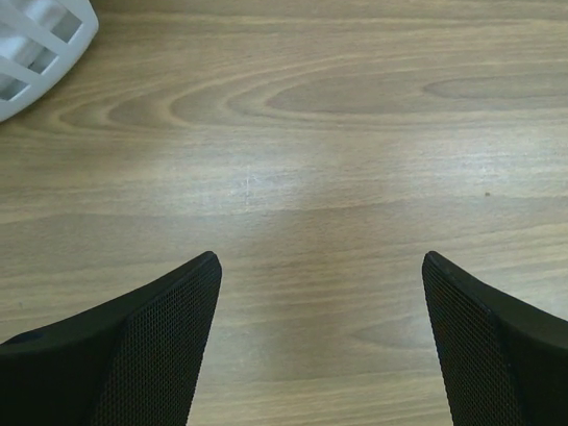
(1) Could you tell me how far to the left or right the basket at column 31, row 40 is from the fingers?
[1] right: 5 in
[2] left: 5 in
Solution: 2
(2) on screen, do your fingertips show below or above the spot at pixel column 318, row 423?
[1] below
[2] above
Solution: 2
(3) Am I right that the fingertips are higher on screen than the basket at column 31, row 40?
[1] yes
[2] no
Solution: 2
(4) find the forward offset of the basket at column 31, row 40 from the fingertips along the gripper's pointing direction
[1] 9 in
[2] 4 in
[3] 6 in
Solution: 2
